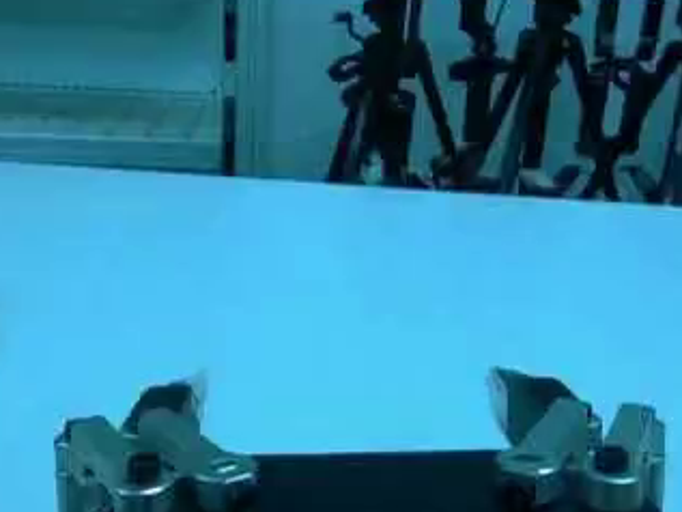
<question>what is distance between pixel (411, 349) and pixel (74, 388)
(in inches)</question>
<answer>9</answer>
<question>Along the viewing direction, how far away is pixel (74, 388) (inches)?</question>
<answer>16</answer>
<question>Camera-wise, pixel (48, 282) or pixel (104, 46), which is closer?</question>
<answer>pixel (48, 282)</answer>
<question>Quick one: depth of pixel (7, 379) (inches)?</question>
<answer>17</answer>
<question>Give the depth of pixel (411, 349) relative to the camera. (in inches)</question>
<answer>19</answer>
